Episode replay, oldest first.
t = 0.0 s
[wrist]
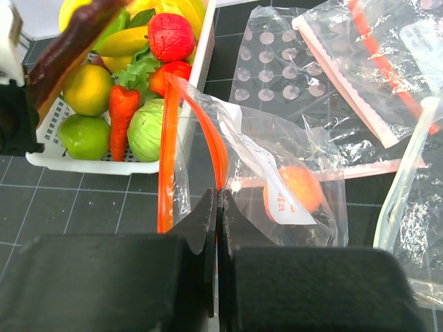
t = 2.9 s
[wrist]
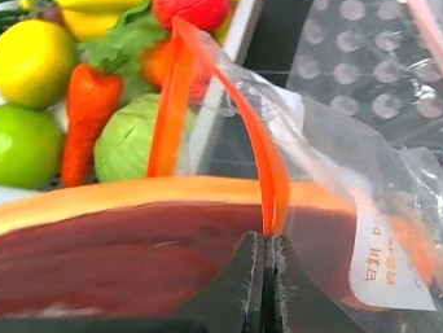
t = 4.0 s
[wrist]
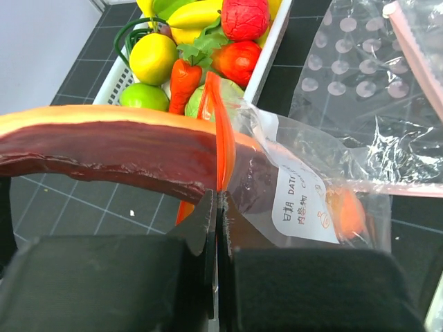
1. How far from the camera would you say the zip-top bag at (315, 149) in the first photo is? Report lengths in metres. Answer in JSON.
{"result_m": 0.36}
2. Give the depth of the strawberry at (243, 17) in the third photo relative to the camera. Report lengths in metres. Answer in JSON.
{"result_m": 0.34}
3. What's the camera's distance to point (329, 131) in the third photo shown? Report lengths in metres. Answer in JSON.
{"result_m": 0.38}
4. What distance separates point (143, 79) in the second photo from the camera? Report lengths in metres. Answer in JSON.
{"result_m": 0.43}
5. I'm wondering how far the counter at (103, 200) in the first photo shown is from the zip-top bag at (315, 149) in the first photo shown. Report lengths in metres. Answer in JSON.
{"result_m": 0.35}
